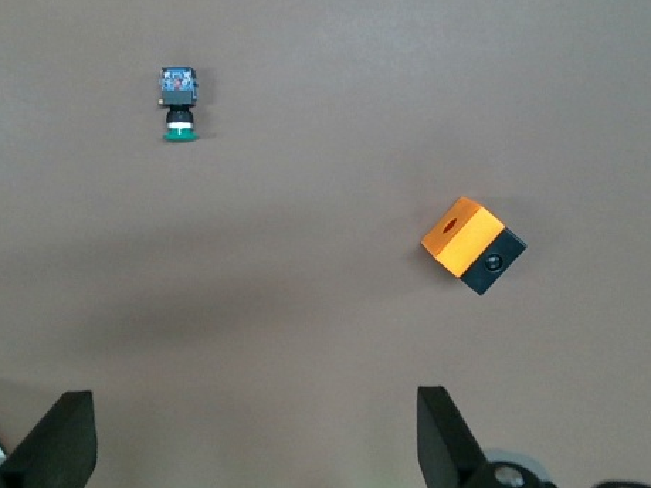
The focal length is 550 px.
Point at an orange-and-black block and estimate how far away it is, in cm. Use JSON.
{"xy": [470, 241], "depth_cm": 55.6}
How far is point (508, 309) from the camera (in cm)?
64.5
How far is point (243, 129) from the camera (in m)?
0.619
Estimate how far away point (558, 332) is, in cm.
64.9
